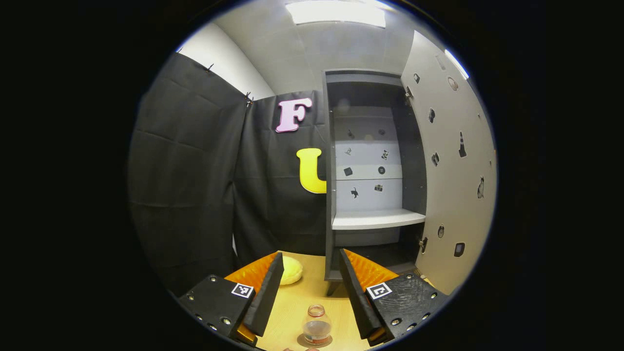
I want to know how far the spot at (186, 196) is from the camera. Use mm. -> Roughly 731 mm.
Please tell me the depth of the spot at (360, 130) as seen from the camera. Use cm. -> Looks like 72.7 cm.
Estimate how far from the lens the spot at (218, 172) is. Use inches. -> Looks like 38.9 in.
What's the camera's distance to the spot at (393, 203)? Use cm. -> 65.5 cm.
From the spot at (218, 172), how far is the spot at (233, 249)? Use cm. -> 68.5 cm or so.
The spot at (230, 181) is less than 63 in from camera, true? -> Yes.
